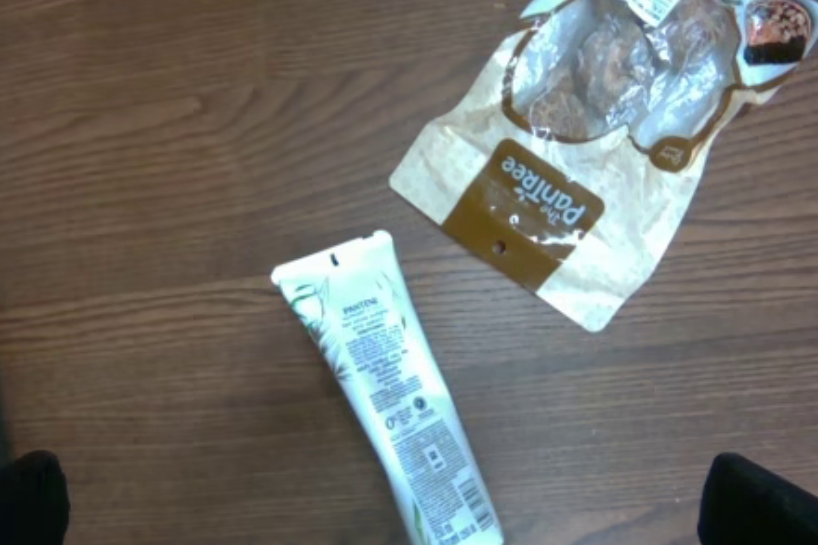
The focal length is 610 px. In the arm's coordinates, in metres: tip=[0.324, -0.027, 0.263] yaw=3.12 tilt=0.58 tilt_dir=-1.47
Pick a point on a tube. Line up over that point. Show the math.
Tube: pixel (344, 289)
Going straight down, the gripper lands at: (408, 386)
Offset right in the image: about -0.036 m
Offset up in the image: about 0.054 m
Image right, in the arm's axes = (cos(yaw), sin(yaw)) = (cos(3.12), sin(3.12)) = (-1.000, 0.022)
Image up, in the arm's axes = (-sin(yaw), cos(yaw)) = (-0.022, -1.000)
Move = offset right * image right + offset up * image up = -0.036 * (-1.000, 0.022) + 0.054 * (-0.022, -1.000) = (0.035, -0.055) m
Target = tip + move = (0.324, -0.027) + (0.035, -0.055) = (0.359, -0.082) m
Length of the move = sqrt(0.035^2 + (-0.055)^2) = 0.065 m
Lined up before moving (within 0.02 m)? 0.065 >= 0.02, so no
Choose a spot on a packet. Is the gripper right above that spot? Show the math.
Packet: pixel (551, 172)
Going straight down, the gripper lands at: (408, 386)
Offset right in the image: about 0.083 m
Offset up in the image: about 0.124 m
Image right, in the arm's axes = (cos(yaw), sin(yaw)) = (cos(3.12), sin(3.12)) = (-1.000, 0.022)
Image up, in the arm's axes = (-sin(yaw), cos(yaw)) = (-0.022, -1.000)
Move = offset right * image right + offset up * image up = 0.083 * (-1.000, 0.022) + 0.124 * (-0.022, -1.000) = (-0.086, -0.122) m
Target = tip + move = (0.324, -0.027) + (-0.086, -0.122) = (0.238, -0.149) m
Length of the move = sqrt((-0.086)^2 + (-0.122)^2) = 0.149 m
Lined up (within 0.02 m)? 0.149 >= 0.02, so no
